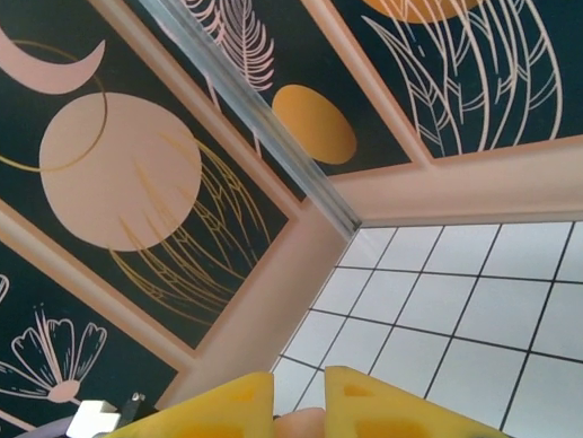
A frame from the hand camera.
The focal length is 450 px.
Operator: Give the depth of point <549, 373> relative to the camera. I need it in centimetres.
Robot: ~47.2 cm
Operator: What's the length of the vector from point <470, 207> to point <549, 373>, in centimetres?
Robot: ~31.7 cm
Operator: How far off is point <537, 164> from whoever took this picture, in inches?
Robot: ~23.5 in
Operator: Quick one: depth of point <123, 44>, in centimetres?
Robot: ~71.5 cm
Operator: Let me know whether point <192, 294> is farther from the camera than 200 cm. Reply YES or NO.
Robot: NO
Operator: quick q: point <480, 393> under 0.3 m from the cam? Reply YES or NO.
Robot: NO
